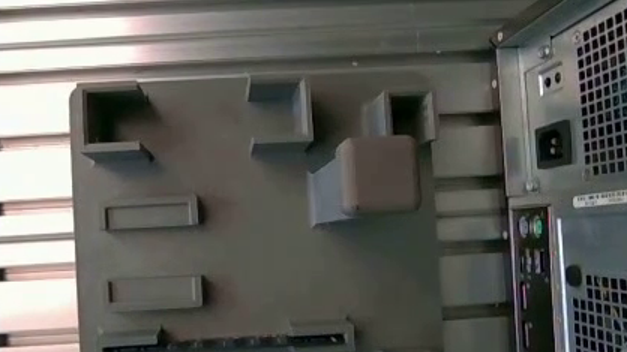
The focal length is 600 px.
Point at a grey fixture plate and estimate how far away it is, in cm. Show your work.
Location: (240, 262)
Edge pixels: (76, 260), (437, 240)
Apparent size = sqrt((437 - 76)^2 + (260 - 240)^2) = 362 px
Actual size ≈ 21.7 cm
Distance from the camera = focal length * actual size / apparent size = 600 * 21.7 / 362 = 36.0 cm
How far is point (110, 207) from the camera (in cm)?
34.7
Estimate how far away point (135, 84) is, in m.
0.321
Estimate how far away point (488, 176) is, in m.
0.368
